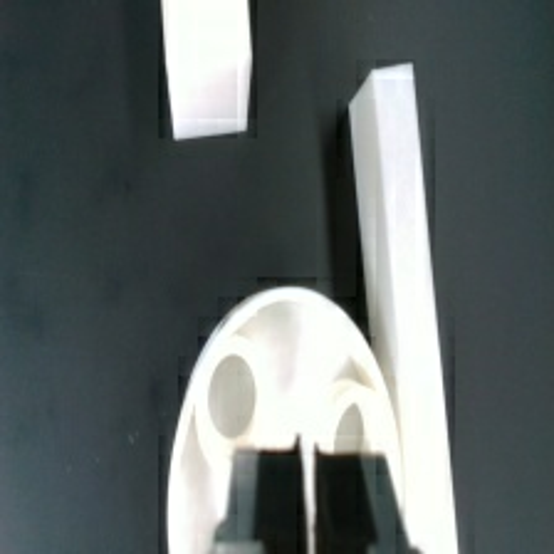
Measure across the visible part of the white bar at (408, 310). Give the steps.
Physical size ~ 3.3 cm
Endpoints: (368, 314), (435, 308)
Apparent size = sqrt((435 - 368)**2 + (314 - 308)**2) = 67 px
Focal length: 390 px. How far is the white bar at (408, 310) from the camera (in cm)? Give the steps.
Distance from the camera = focal length * physical size / apparent size = 390 * 3.3 / 67 = 19.2 cm
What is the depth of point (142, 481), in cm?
18.5
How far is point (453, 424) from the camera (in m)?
0.22
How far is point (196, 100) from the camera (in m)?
0.18
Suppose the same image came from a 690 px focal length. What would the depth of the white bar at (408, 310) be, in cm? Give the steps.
Distance from the camera = focal length * physical size / apparent size = 690 * 3.3 / 67 = 34.0 cm
